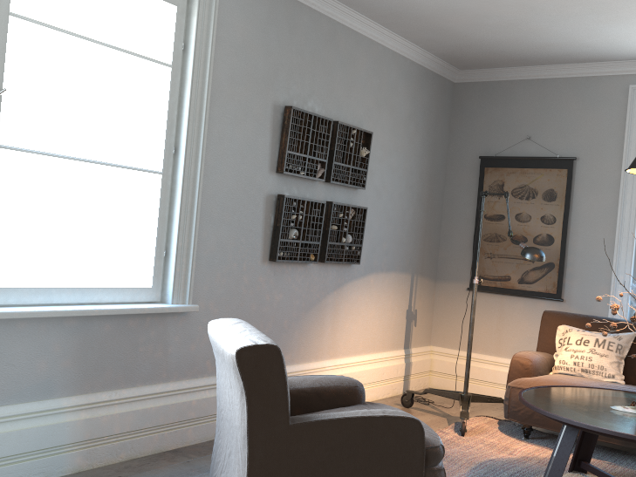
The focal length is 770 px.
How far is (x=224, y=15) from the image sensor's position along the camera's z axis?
424cm

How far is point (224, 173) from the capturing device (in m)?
4.34

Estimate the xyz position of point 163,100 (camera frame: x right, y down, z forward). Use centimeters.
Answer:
(-84, -75, 414)

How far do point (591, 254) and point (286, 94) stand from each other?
2845 mm

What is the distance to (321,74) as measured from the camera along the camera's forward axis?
508 centimetres

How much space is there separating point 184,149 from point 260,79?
779 millimetres

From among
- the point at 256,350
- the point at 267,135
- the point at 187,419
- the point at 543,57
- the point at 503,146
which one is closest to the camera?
the point at 256,350

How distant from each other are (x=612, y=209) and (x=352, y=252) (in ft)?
6.92

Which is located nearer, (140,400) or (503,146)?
(140,400)

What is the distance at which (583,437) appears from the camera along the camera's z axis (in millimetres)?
4384

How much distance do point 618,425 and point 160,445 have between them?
2.22 meters

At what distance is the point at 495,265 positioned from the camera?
648cm

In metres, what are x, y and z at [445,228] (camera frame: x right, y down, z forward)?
(1.10, -0.09, 6.78)

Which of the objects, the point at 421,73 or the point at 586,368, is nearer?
the point at 586,368

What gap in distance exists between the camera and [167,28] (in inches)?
164

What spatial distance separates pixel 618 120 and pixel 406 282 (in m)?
2.03

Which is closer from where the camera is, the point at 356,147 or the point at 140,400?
the point at 140,400

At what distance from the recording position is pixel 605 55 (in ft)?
19.2

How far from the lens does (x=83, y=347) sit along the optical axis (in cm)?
359

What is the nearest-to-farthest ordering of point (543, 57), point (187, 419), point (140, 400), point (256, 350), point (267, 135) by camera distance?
1. point (256, 350)
2. point (140, 400)
3. point (187, 419)
4. point (267, 135)
5. point (543, 57)

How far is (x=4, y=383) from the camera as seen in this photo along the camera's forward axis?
3.24m

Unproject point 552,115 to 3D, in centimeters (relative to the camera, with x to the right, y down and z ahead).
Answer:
(188, -99, 632)

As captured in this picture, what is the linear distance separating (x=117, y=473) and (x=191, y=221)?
1327mm
